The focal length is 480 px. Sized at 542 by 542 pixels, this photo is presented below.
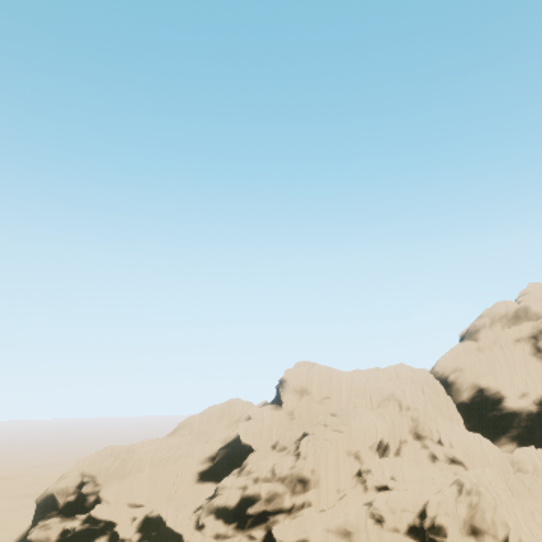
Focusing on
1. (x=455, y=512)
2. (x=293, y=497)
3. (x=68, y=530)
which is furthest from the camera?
(x=68, y=530)

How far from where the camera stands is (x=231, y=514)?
176 feet

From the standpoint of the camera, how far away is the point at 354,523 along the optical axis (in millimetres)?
43810

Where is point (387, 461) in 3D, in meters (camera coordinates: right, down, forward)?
(14.21, 23.67, 55.00)

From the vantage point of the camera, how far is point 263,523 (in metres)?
51.5

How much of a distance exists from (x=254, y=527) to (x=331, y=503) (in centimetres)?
901

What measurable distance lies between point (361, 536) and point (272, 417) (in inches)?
1040

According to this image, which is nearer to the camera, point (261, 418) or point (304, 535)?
point (304, 535)

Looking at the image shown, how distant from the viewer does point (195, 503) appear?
5979 cm

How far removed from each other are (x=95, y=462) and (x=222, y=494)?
22.9 m

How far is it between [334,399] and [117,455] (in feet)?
106

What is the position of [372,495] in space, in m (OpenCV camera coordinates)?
(11.31, 25.56, 50.13)

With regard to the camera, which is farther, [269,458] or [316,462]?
[269,458]

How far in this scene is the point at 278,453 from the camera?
56.9 metres

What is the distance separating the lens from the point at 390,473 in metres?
52.2

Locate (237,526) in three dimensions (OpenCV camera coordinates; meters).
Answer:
(-3.67, 29.44, 52.48)

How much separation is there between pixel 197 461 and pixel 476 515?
140 ft

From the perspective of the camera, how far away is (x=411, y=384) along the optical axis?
68.9 meters

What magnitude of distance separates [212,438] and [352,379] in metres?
23.4

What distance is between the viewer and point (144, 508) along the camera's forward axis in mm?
61182

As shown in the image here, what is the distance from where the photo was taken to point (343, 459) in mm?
54122

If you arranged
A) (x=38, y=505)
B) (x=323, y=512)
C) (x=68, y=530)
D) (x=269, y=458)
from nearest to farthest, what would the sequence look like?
(x=323, y=512) → (x=269, y=458) → (x=68, y=530) → (x=38, y=505)

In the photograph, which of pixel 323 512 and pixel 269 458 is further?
pixel 269 458
